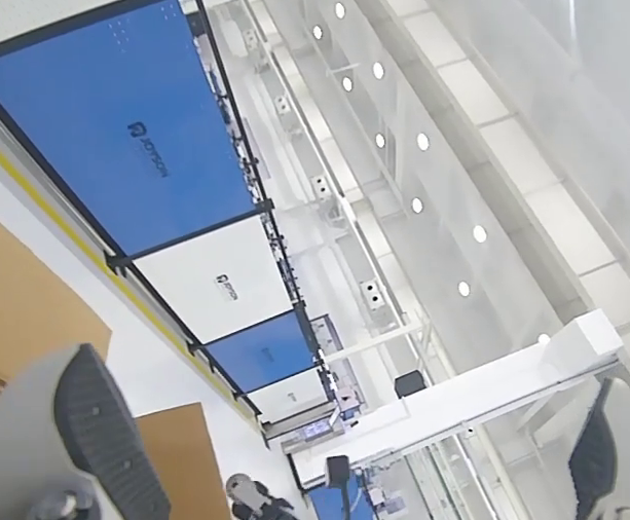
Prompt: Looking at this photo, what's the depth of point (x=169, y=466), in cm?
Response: ~51.6 cm

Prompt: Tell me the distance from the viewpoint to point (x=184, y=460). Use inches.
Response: ~20.4 in

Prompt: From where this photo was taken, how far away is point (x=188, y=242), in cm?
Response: ~347.7 cm

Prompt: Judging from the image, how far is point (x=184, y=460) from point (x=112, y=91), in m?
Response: ~2.434 m

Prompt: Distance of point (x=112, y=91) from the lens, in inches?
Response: ~101.4 in

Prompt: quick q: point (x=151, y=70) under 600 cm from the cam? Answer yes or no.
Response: yes

